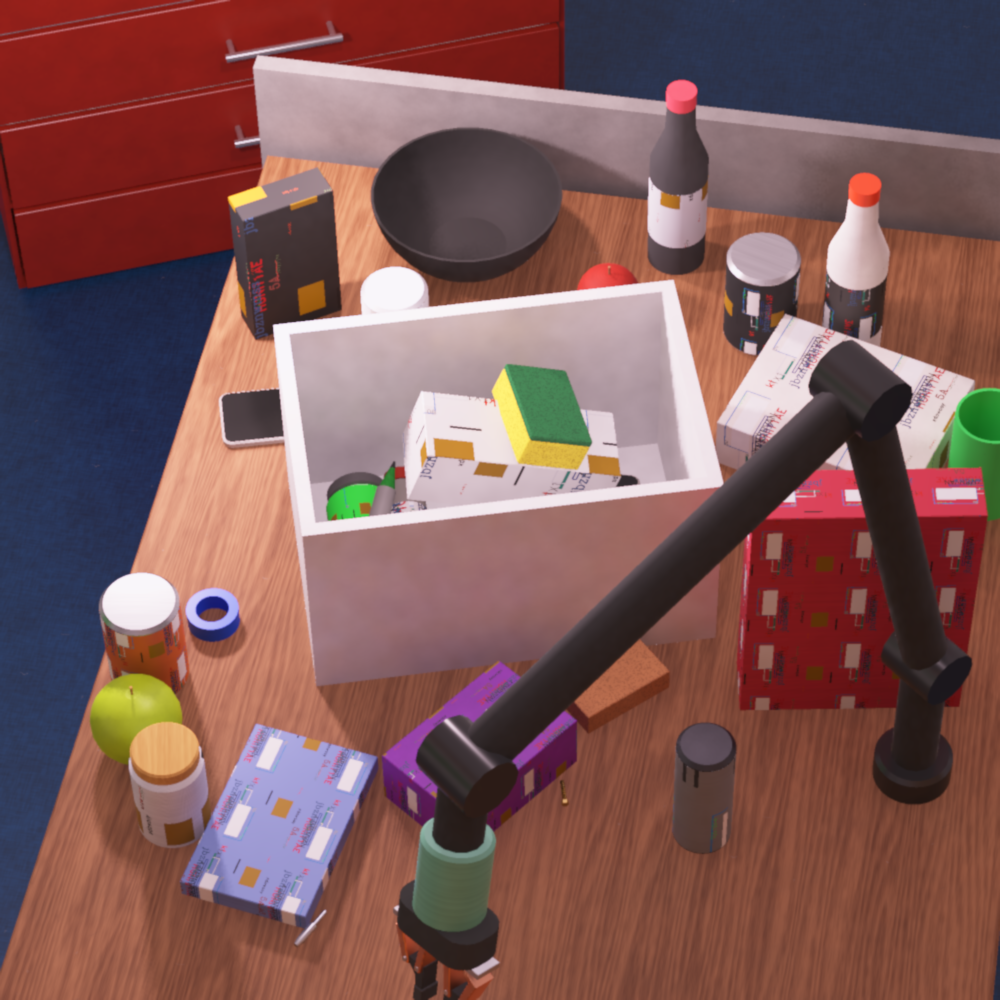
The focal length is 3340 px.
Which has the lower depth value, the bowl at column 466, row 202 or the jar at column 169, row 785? The jar.
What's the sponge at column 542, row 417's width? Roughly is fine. 7 centimetres.
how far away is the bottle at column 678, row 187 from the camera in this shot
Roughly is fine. 338 centimetres.
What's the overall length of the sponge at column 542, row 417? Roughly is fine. 10 centimetres.
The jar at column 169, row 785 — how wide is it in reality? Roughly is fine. 7 centimetres.
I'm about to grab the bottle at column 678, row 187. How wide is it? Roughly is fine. 6 centimetres.
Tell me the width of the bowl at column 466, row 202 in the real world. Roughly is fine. 20 centimetres.
